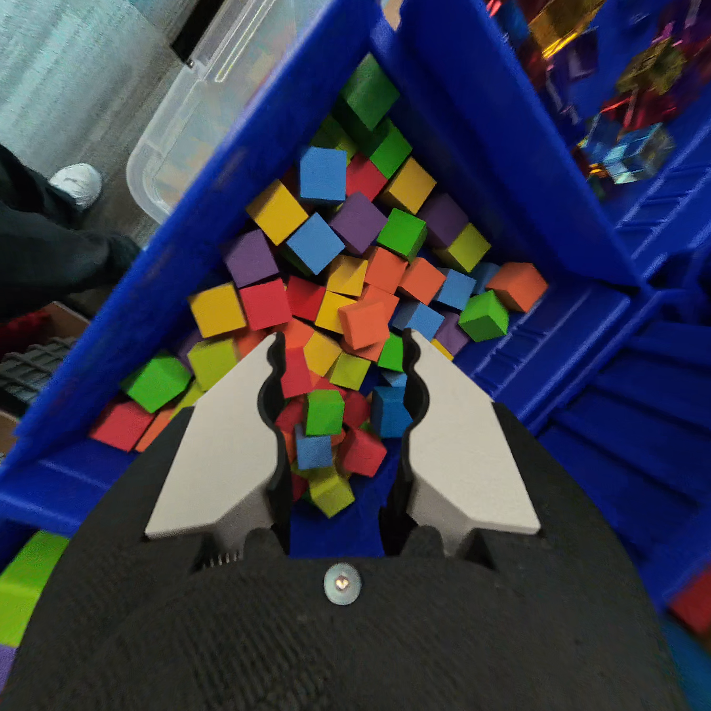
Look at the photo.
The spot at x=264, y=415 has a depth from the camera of 9 centimetres.
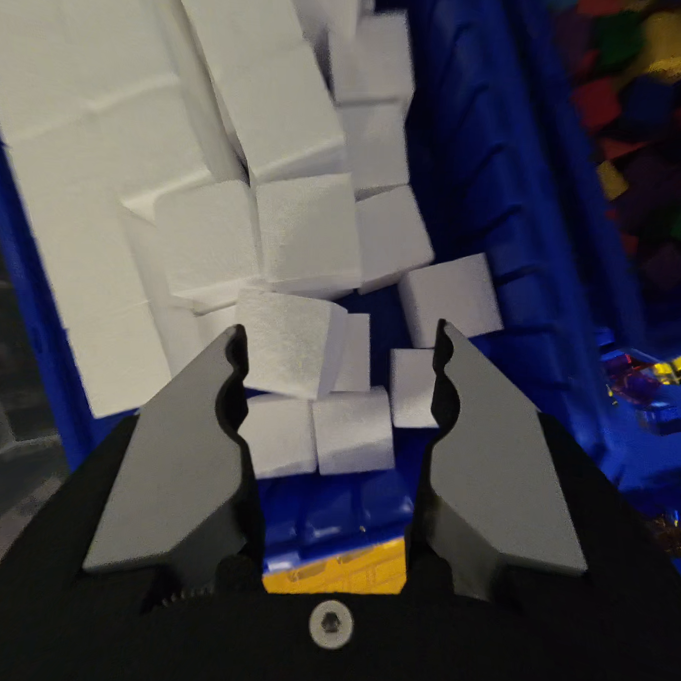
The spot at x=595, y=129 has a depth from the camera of 26 centimetres.
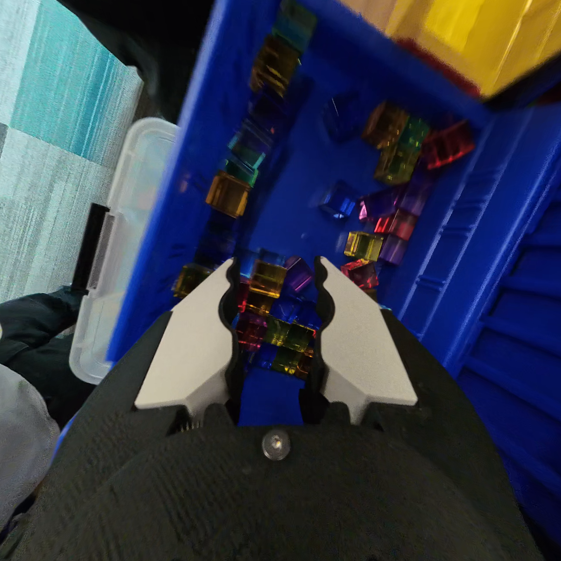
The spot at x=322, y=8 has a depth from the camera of 15 centimetres.
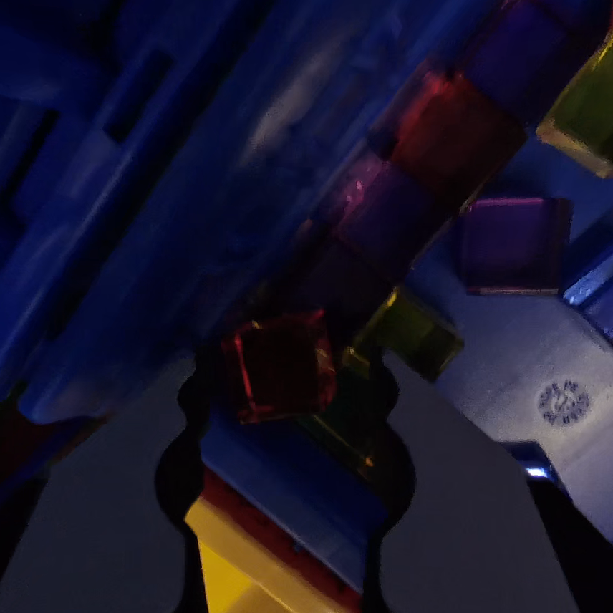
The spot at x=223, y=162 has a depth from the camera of 10 centimetres.
